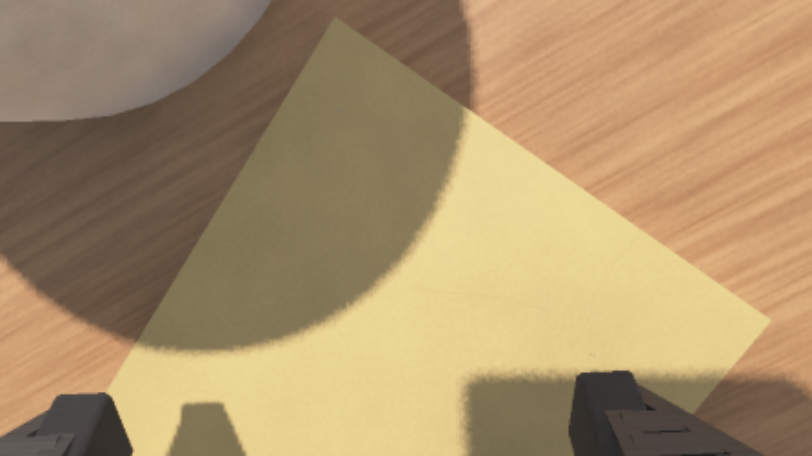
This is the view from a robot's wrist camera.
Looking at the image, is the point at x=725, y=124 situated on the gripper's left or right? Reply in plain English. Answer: Relative to the gripper, the point at x=725, y=124 is on the right.
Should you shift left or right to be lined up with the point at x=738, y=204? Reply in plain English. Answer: Compared with the jaws, the point at x=738, y=204 is off to the right.
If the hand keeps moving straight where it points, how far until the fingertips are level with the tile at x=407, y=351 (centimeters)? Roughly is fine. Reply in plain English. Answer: Moving straight along its axis, the tool tip reaches the level of the tile at x=407, y=351 after 2cm.
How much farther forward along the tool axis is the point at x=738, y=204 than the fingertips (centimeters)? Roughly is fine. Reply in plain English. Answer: Looking down the gripper's axis, the fingertips are behind the point at x=738, y=204 by 3cm.
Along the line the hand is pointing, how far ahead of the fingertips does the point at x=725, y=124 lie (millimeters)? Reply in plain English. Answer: The point at x=725, y=124 lies ahead of the gripper tips, along the gripper axis, by 36mm.
